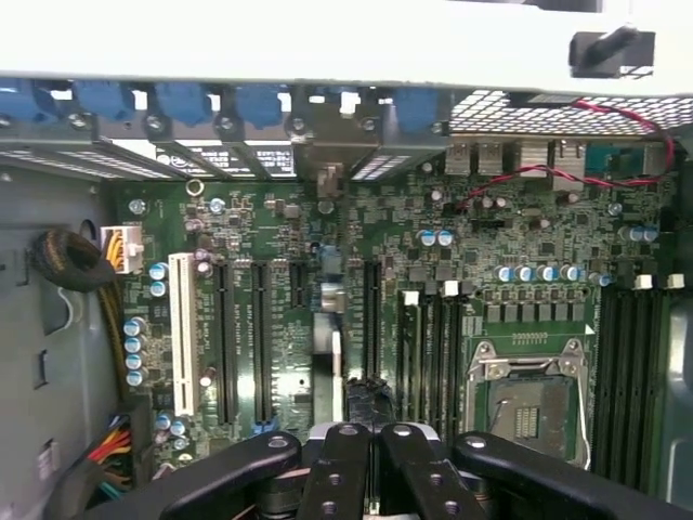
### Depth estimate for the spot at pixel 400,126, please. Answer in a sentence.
It's about 12.4 cm away.

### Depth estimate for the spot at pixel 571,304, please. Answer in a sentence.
It's about 24.8 cm away.

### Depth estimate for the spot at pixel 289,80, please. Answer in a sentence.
It's about 8.4 cm away.

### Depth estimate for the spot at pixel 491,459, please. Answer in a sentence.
It's about 9.3 cm away.

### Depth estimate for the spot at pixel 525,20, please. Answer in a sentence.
It's about 8.6 cm away.

